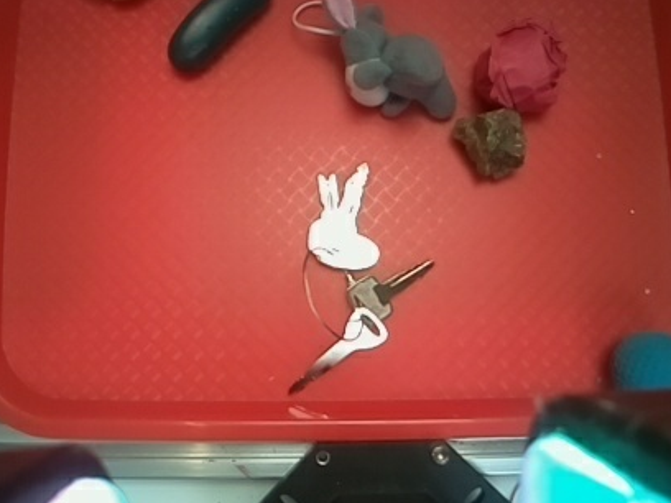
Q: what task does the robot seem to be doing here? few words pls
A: Picking objects from a tray
Q: How far does the blue ball seen at x=650, y=362 lie from the point of view of this shot? No need to be exact.
A: 27 cm
Q: What is the depth value of the rock seen at x=490, y=142? No need to be exact.
A: 28 cm
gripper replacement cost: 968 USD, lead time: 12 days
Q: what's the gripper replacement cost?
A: The gripper replacement cost is 968 USD.
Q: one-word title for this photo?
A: Assortment
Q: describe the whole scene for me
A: A red textured tray holds a mix of small items, seen from above. Near the middle are keys on a ring with a white rabbit-shaped tag, and around them are a gray plush animal, a brown rock, a crumpled pinkish-red ball, a dark rounded object and part of a blue ball. Dark gripper parts show along the bottom edge.
